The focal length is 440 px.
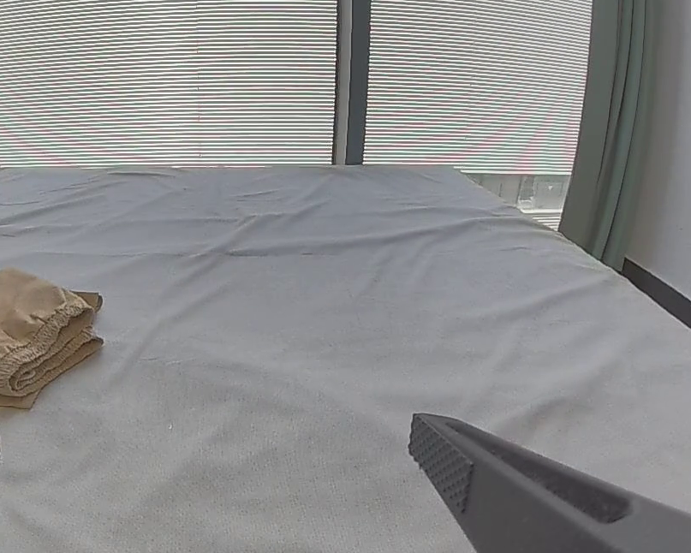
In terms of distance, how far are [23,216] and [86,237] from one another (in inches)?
9.25

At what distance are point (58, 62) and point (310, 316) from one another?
4.129 feet

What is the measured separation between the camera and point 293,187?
47.41 inches

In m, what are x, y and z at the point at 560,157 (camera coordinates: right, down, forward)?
(0.857, -0.424, 1.703)

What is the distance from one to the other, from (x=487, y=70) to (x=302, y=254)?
1.121 meters

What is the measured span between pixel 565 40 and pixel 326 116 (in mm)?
960

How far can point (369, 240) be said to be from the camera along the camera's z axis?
0.923 m

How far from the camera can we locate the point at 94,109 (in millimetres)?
1255

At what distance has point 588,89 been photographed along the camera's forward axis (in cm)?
151.7

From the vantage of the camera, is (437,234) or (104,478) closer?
(104,478)

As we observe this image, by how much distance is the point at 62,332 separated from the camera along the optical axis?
18.38 inches

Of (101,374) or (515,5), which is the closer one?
(101,374)

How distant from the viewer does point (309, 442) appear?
44.3 cm

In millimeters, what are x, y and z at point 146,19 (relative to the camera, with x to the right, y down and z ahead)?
(-613, -841, 1189)

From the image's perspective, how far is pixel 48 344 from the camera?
448 mm

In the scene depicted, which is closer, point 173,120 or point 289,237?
point 289,237

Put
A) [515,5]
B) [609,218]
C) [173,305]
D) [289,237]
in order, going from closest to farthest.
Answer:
[173,305], [289,237], [515,5], [609,218]

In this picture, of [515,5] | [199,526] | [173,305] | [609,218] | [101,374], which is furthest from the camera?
[609,218]

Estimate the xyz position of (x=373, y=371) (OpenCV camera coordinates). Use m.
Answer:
(0.036, 0.115, 0.562)

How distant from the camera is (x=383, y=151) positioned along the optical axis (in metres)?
1.538

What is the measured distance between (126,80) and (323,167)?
2.397ft

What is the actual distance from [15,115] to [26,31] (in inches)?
11.98

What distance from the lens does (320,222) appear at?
39.08 inches
